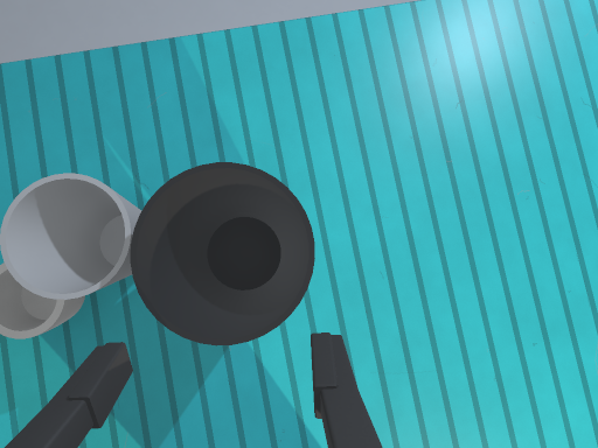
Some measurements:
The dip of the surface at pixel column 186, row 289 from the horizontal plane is 83°.
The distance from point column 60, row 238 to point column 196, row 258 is 9 cm.
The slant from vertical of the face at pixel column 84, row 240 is 7°.
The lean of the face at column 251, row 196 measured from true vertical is 7°.
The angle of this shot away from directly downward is 6°.
